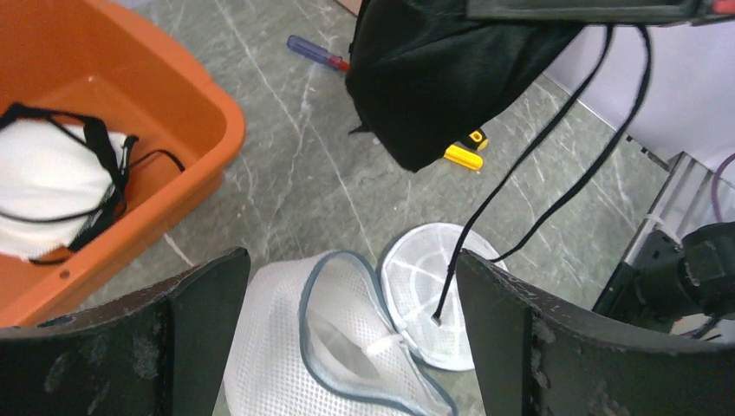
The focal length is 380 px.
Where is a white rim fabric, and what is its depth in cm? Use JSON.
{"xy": [419, 255], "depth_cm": 41.9}
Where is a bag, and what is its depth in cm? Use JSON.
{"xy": [442, 67], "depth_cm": 18.0}
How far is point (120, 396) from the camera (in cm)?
7.2
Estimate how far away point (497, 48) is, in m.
0.168
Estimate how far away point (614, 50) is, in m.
0.580
